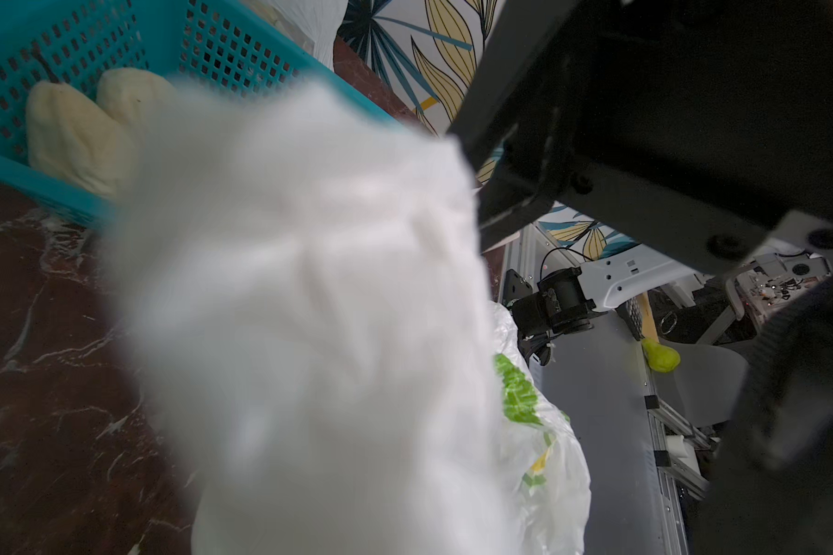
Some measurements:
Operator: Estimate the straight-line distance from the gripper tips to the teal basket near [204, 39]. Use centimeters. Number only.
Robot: 42.3
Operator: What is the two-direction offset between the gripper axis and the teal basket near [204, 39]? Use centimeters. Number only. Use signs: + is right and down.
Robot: -20.4, -14.9
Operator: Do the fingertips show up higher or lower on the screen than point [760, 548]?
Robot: higher
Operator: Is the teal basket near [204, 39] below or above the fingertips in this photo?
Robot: above
